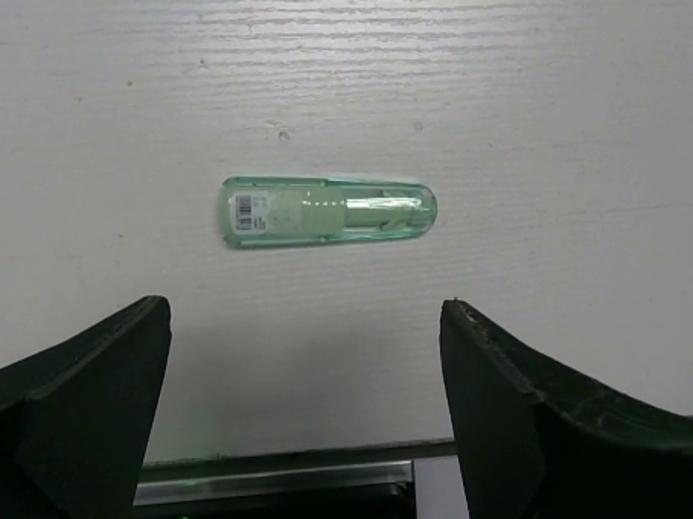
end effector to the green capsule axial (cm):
7.4
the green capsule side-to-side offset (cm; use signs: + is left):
-0.7
